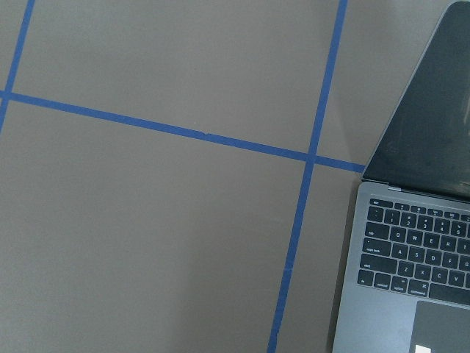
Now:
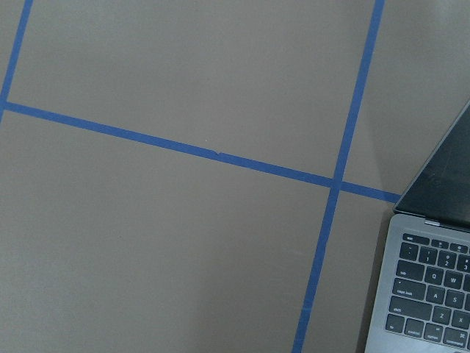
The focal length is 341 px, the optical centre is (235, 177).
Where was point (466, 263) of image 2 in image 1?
[425, 223]
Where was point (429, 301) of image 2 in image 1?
[394, 256]
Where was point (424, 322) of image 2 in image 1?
[391, 275]
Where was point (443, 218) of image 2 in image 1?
[403, 184]
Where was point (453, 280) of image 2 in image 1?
[414, 238]
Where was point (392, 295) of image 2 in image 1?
[362, 253]
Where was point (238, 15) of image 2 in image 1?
[220, 12]
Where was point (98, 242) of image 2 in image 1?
[99, 217]
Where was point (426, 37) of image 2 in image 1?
[384, 29]
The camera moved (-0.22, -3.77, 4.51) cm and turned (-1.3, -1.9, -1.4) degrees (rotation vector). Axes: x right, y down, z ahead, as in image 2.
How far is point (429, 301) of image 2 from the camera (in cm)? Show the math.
Match in image 1: (394, 256)
Lens distortion: small
Corrected for the turn = (394, 256) rotated by (1.3, 1.9, 1.4) degrees = (405, 253)
Disparity in y = 253 - 301 = -48 px
Pixels from centre = 253 - 177 = 76 px
Depth = (focal length * move down - pixels from centre * move ahead) / disparity = (341 * (-3.77) - 76 * 4.51) / (-48) = (-1285.57 - 342.76) / (-48) = -1628.33 / (-48) = 33.9 cm
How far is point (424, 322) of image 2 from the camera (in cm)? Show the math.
Match in image 1: (391, 275)
Lens distortion: small
Corrected for the turn = (391, 275) rotated by (1.3, 1.9, 1.4) degrees = (401, 272)
Disparity in y = 272 - 322 = -50 px
Pixels from centre = 272 - 177 = 95 px
Depth = (focal length * move down - pixels from centre * move ahead) / disparity = (341 * (-3.77) - 95 * 4.51) / (-50) = (-1285.57 - 428.45) / (-50) = -1714.02 / (-50) = 34.3 cm
